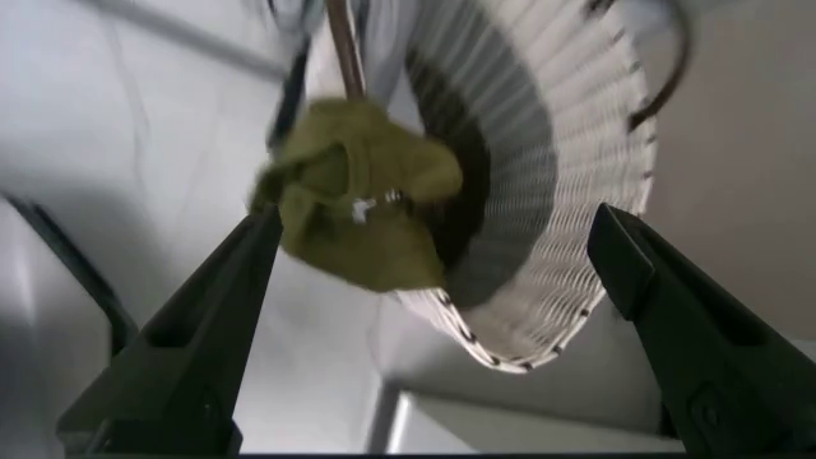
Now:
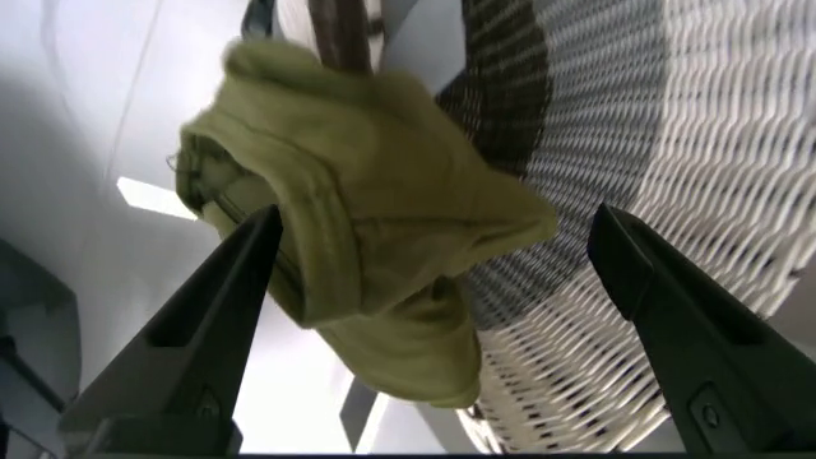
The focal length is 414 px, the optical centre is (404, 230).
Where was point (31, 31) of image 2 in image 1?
[128, 164]
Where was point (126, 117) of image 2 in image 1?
[187, 215]
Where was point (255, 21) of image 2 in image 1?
[277, 141]
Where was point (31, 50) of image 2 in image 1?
[127, 176]
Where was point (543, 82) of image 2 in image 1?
[484, 152]
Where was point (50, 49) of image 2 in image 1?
[139, 174]
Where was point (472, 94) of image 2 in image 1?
hidden
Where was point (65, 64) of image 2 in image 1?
[148, 183]
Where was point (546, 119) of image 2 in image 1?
[491, 176]
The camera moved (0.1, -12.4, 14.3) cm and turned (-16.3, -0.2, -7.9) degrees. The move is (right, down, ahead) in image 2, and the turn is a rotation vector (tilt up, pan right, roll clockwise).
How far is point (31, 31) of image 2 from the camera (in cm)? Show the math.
Match in image 1: (128, 164)
Lens distortion: small
Corrected for the turn = (128, 164) rotated by (16.3, 0.2, 7.9) degrees = (122, -9)
Disparity in x = 122 - 31 = 91 px
Pixels from centre = 122 - 404 = -282 px
Depth = (focal length * move right - pixels from centre * move ahead) / disparity = (414 * 0.1 - (-282) * 14.3) / 91 = (41.4 - (-4032.6)) / 91 = 4074 / 91 = 44.8 cm
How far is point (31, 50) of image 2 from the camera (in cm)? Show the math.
Match in image 1: (127, 176)
Lens distortion: small
Corrected for the turn = (127, 176) rotated by (16.3, 0.2, 7.9) degrees = (122, 6)
Disparity in x = 122 - 31 = 91 px
Pixels from centre = 122 - 404 = -282 px
Depth = (focal length * move right - pixels from centre * move ahead) / disparity = (414 * 0.1 - (-282) * 14.3) / 91 = (41.4 - (-4032.6)) / 91 = 4074 / 91 = 44.8 cm
